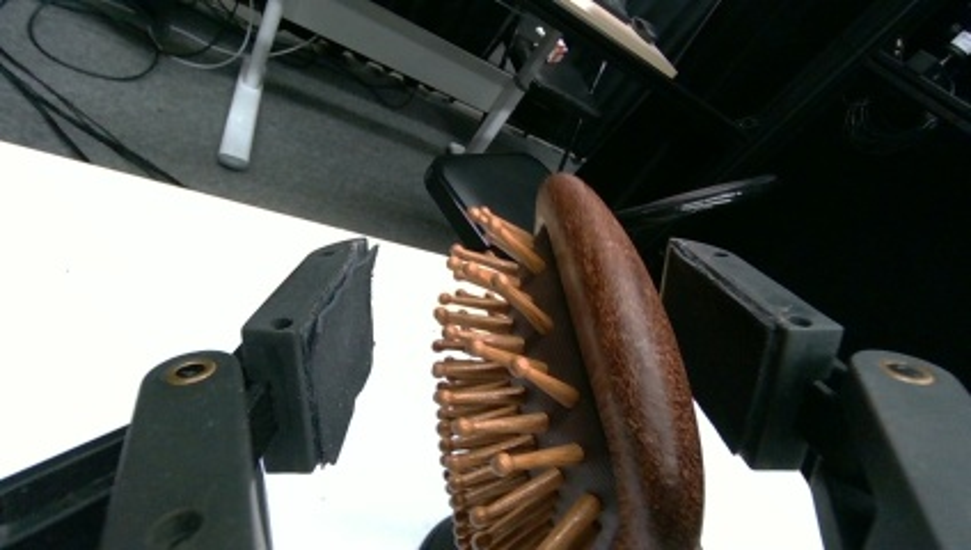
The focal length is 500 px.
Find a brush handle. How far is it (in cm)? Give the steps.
Pixel: (626, 338)
Endpoints: (586, 370), (677, 348)
Apparent span = √((677 − 586)² + (370 − 348)²) = 94 px
Real span ≈ 1.1 cm
Depth = focal length × real span ÷ apparent span = 500 × 1.1 ÷ 94 = 5.9 cm
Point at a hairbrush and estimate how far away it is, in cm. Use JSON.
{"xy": [569, 429], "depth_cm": 6.7}
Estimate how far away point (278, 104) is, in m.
1.50
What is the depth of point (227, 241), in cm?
31.5
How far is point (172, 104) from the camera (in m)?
1.25
